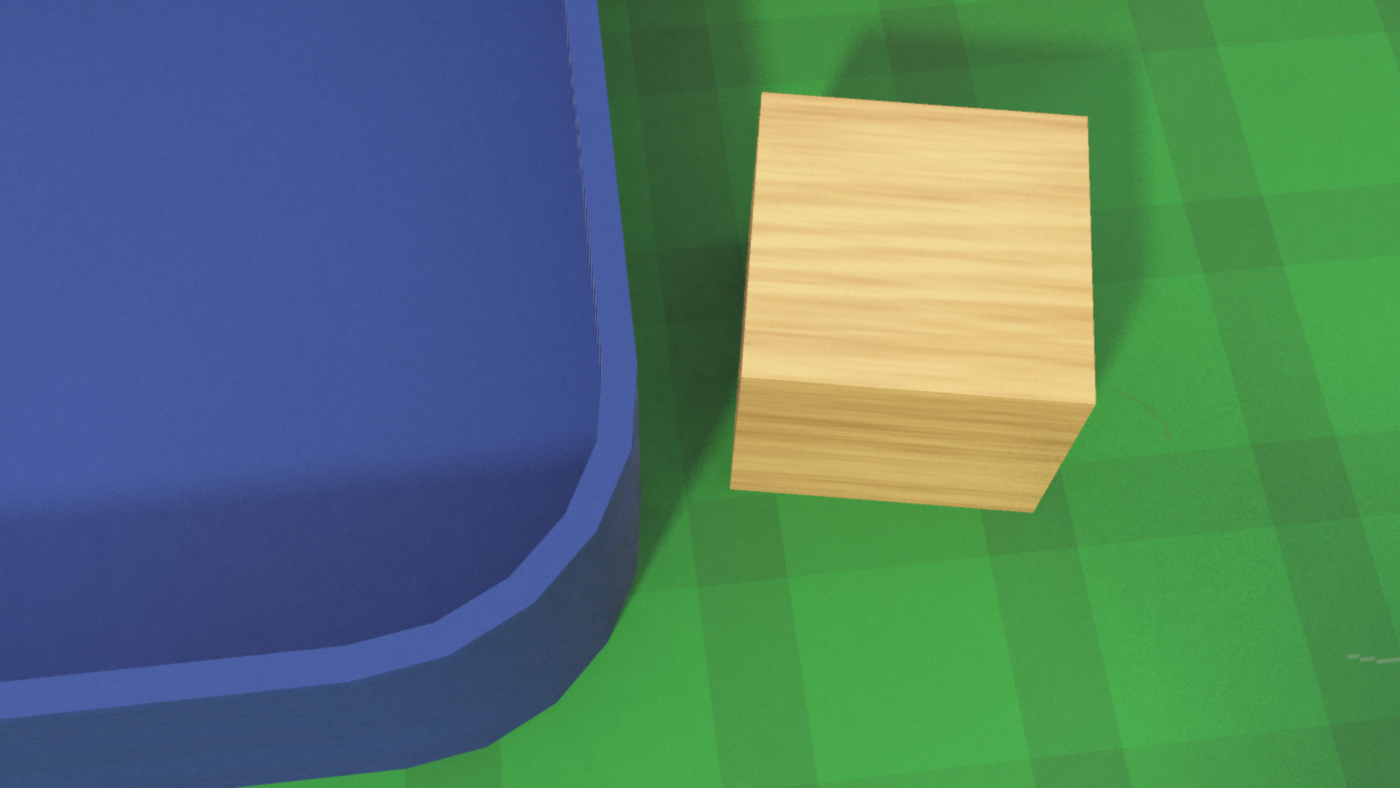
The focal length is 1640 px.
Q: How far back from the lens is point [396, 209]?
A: Point [396, 209] sits about 270 mm away.
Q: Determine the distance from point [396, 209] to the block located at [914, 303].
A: approx 94 mm
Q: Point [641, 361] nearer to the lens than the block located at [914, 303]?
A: No
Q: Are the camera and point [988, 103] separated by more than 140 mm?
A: Yes
